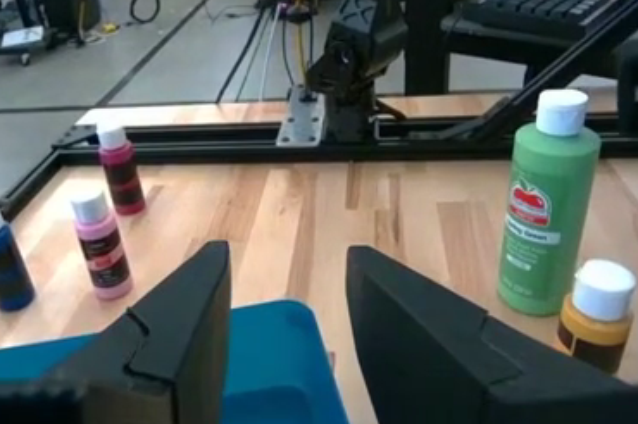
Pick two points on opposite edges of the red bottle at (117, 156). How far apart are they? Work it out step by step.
Real span ≈ 10.1 cm
Edge pixels: (110, 122), (130, 213)
Span in pixels = √((130 − 110)² + (213 − 122)²) = 93 px
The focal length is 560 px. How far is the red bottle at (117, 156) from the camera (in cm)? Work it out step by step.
Depth = focal length × real span / span in pixels = 560 × 10.1 / 93 = 60.8 cm
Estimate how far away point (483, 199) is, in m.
0.538
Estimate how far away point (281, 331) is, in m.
0.363
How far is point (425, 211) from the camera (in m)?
0.534
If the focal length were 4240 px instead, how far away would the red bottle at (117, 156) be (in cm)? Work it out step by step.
Depth = focal length × real span / span in pixels = 4240 × 10.1 / 93 = 460.5 cm
